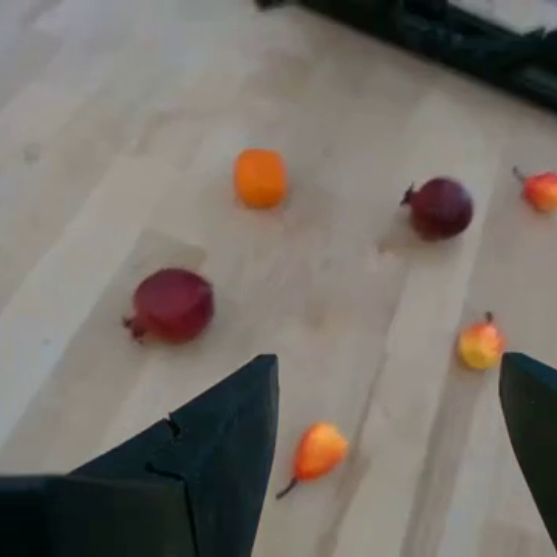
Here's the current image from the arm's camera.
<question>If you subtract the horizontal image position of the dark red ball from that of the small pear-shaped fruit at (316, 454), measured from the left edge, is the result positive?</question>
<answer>Yes</answer>
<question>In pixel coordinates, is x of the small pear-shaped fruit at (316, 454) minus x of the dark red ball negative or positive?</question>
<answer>Positive</answer>
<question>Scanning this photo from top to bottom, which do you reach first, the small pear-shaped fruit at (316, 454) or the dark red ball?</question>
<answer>The dark red ball</answer>
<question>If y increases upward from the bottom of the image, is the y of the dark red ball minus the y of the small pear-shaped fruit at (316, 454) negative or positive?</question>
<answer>Positive</answer>
